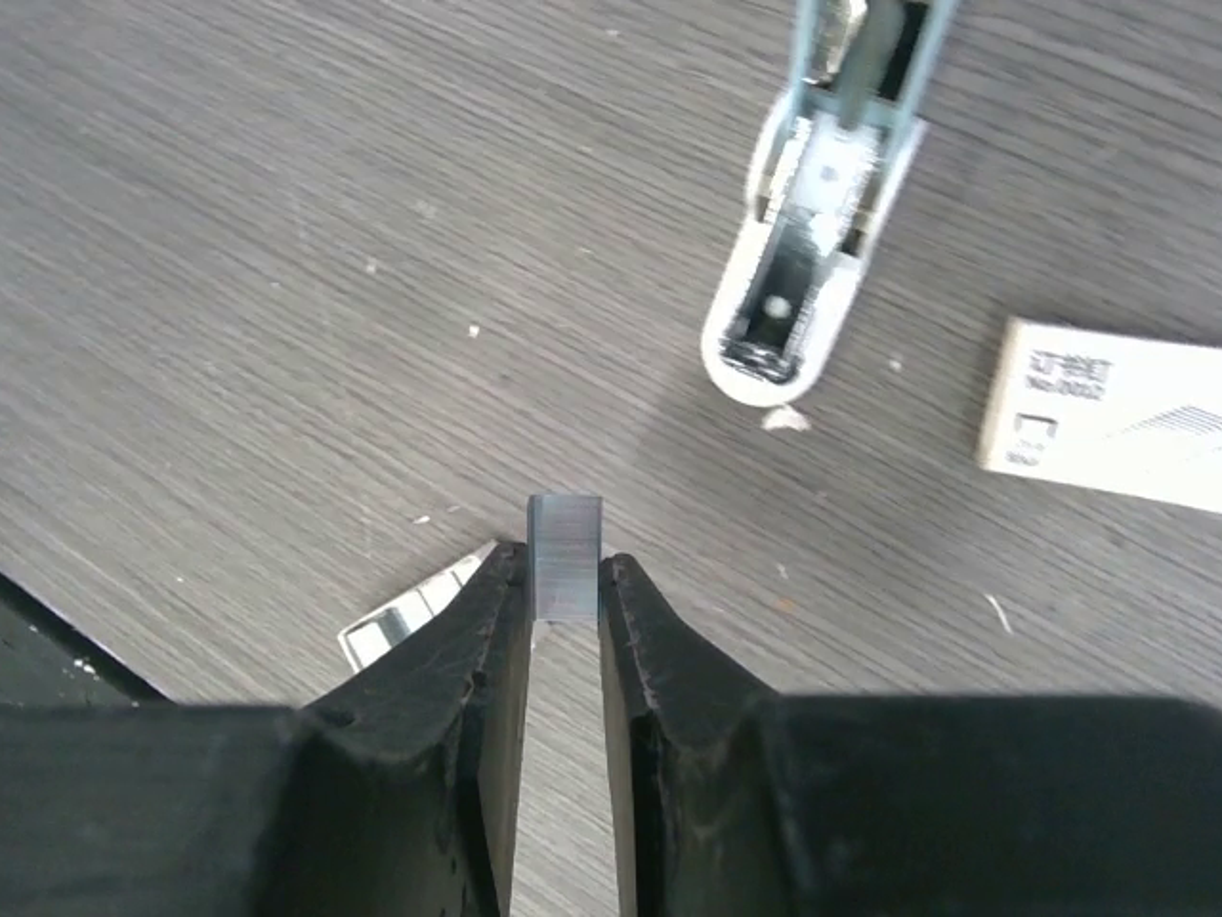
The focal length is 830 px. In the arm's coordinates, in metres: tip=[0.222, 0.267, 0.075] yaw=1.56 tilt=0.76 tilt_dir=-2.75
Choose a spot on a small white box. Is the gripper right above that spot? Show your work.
Small white box: pixel (1182, 425)
Spot straight below the gripper: (563, 568)
Error right in the picture: about 0.106 m
Error up in the picture: about 0.024 m
Picture right, in the arm's axes = (cos(yaw), sin(yaw)) = (cos(1.56), sin(1.56)) = (0.011, 1.000)
Picture up, in the arm's axes = (-sin(yaw), cos(yaw)) = (-1.000, 0.011)
Move = error right * picture right + error up * picture up = 0.106 * (0.011, 1.000) + 0.024 * (-1.000, 0.011) = (-0.023, 0.106) m
Target = tip + move = (0.222, 0.267) + (-0.023, 0.106) = (0.199, 0.373) m
Distance to move = sqrt((-0.023)^2 + 0.106^2) = 0.108 m
Lined up (within 0.02 m)? 0.108 >= 0.02, so no
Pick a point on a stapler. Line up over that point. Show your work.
Stapler: pixel (841, 138)
Spot straight below the gripper: (563, 568)
Error right in the picture: about 0.042 m
Error up in the picture: about 0.077 m
Picture right, in the arm's axes = (cos(yaw), sin(yaw)) = (cos(1.56), sin(1.56)) = (0.011, 1.000)
Picture up, in the arm's axes = (-sin(yaw), cos(yaw)) = (-1.000, 0.011)
Move = error right * picture right + error up * picture up = 0.042 * (0.011, 1.000) + 0.077 * (-1.000, 0.011) = (-0.077, 0.043) m
Target = tip + move = (0.222, 0.267) + (-0.077, 0.043) = (0.145, 0.310) m
Distance to move = sqrt((-0.077)^2 + 0.043^2) = 0.088 m
Lined up already (within 0.02 m)? 0.088 >= 0.02, so no
